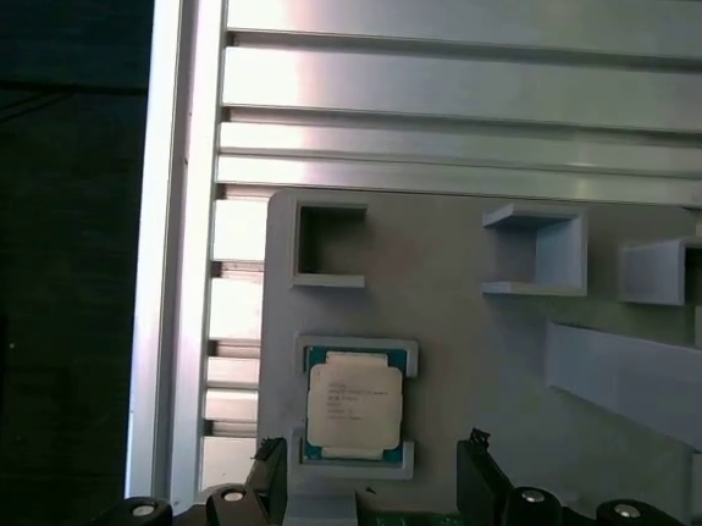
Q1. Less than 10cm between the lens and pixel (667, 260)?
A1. Nope.

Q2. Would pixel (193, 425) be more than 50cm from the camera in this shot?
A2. Nope.

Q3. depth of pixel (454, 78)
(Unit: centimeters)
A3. ~25.2cm.

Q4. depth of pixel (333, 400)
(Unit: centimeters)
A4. ~22.1cm.

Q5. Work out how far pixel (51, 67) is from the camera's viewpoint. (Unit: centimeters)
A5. ~108.5cm.

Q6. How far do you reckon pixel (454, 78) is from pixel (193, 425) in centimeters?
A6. ~22.2cm.

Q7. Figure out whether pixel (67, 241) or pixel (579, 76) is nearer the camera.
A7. Pixel (579, 76).

